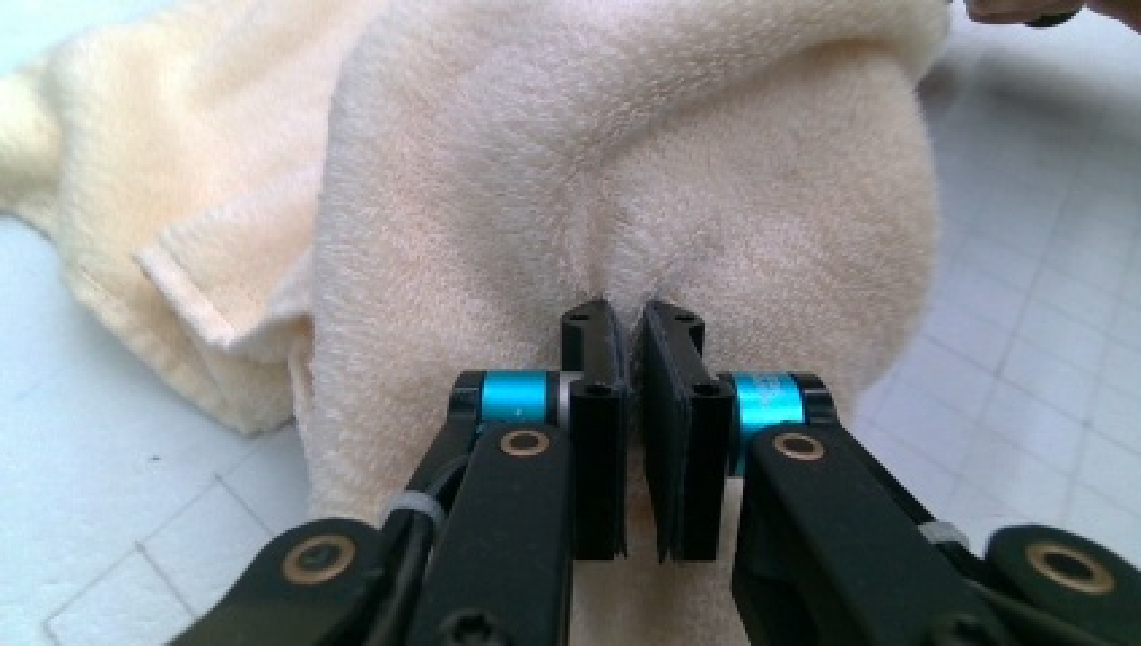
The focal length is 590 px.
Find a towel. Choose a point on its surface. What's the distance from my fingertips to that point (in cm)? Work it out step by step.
Where the fingertips would meet: pixel (620, 361), depth ≈ 11.4 cm
Towel: pixel (620, 173), depth ≈ 12.9 cm
Forward = object depth - fingertip depth = 12.9 - 11.4 = 1.5 cm
Right of the fingertips ≈ 0.1 cm
Down from the fingertips ≈ -4.0 cm
Straight-line distance = √(forward² + right² + down²) = √(1.5² + 0.1² + (-4.0)²) = 4.3 cm
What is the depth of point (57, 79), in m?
0.194
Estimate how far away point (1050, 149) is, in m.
0.237
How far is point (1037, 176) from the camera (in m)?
0.227
